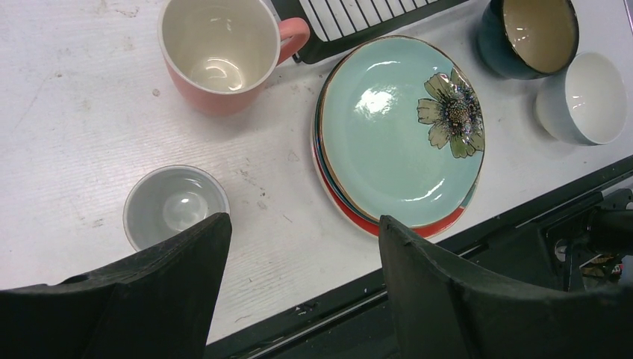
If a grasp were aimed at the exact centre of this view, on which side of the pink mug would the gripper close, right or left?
right
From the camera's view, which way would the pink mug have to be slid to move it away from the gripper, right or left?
left
